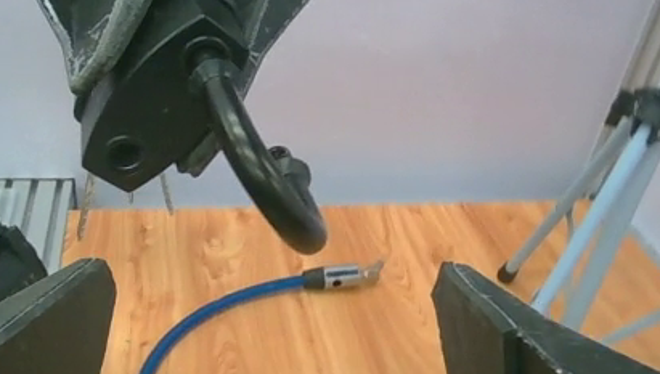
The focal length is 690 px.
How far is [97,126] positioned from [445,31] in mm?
710

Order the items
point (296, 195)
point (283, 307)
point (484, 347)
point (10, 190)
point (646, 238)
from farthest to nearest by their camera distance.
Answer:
point (646, 238)
point (10, 190)
point (283, 307)
point (296, 195)
point (484, 347)

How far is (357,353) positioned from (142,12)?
21.62 inches

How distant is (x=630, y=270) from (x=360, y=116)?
1.245ft

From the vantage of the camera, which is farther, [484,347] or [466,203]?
[466,203]

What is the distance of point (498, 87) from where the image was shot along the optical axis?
896mm

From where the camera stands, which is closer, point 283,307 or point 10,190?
point 283,307

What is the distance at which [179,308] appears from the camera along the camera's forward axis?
695 millimetres

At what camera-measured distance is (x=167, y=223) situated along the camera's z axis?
0.804 metres

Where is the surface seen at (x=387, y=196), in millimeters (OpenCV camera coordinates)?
(79, 14, 957)

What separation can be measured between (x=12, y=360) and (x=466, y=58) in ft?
2.678

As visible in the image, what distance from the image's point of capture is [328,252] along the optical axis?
31.49 inches

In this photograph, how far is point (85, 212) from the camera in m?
0.795

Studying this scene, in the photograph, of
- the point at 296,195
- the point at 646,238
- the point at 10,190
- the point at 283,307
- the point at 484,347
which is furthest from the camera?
the point at 646,238

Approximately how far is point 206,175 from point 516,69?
1.359 ft

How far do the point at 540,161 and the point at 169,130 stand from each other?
869 mm

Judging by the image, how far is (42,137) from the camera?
0.813 metres

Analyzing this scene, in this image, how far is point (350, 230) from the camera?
0.841 metres

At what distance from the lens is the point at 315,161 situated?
900 millimetres

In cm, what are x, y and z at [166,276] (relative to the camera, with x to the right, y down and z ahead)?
(-17.6, 9.7, 73.1)

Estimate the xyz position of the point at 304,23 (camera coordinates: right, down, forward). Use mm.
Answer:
(-30, -186, 788)

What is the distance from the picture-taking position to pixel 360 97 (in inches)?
33.85
